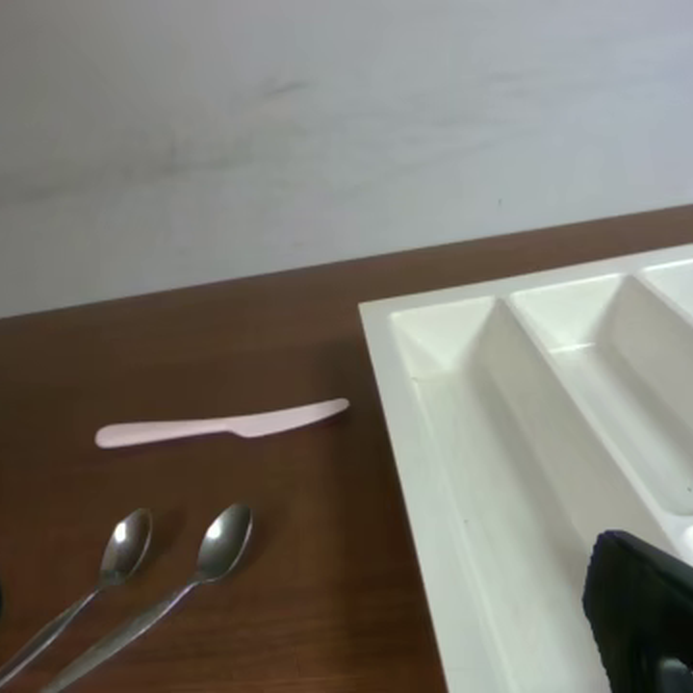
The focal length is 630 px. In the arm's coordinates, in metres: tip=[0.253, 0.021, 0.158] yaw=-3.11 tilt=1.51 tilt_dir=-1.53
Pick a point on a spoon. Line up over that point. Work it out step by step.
Spoon: pixel (129, 538)
Going straight down, the gripper lands: below the picture
Error right in the picture ≈ -0.119 m
Error up in the picture ≈ 0.172 m
Picture right, in the arm's axes = (cos(yaw), sin(yaw)) = (cos(-3.11), sin(-3.11)) = (-1.000, -0.032)
Picture up, in the arm's axes = (-sin(yaw), cos(yaw)) = (0.032, -1.000)
Move = error right × picture right + error up × picture up = -0.119 × (-1.000, -0.032) + 0.172 × (0.032, -1.000) = (0.125, -0.168) m
Goal = tip + move = (0.253, 0.021) + (0.125, -0.168) = (0.378, -0.147) m
Length of the move = √(0.125² + (-0.168)²) = 0.209 m
Lined up before the move (within 0.02 m)? 0.209 ≥ 0.02, so no
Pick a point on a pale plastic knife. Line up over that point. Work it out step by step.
Pale plastic knife: pixel (262, 424)
Going straight down, the gripper lands: below the picture
Error right in the picture ≈ -0.053 m
Error up in the picture ≈ 0.266 m
Picture right, in the arm's axes = (cos(yaw), sin(yaw)) = (cos(-3.11), sin(-3.11)) = (-1.000, -0.032)
Picture up, in the arm's axes = (-sin(yaw), cos(yaw)) = (0.032, -1.000)
Move = error right × picture right + error up × picture up = -0.053 × (-1.000, -0.032) + 0.266 × (0.032, -1.000) = (0.062, -0.264) m
Goal = tip + move = (0.253, 0.021) + (0.062, -0.264) = (0.315, -0.243) m
Length of the move = √(0.062² + (-0.264)²) = 0.271 m
Lined up before the move (within 0.02 m)? 0.271 ≥ 0.02, so no
